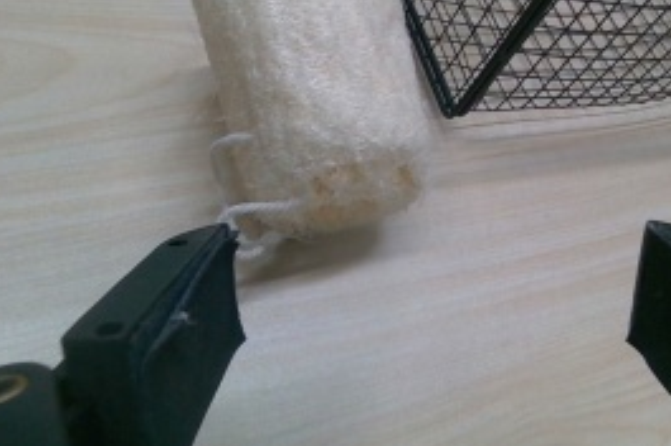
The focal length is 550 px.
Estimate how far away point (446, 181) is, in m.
0.216
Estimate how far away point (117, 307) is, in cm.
7.1
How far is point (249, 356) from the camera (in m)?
0.163
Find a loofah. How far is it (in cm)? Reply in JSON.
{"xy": [315, 79], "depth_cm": 14.1}
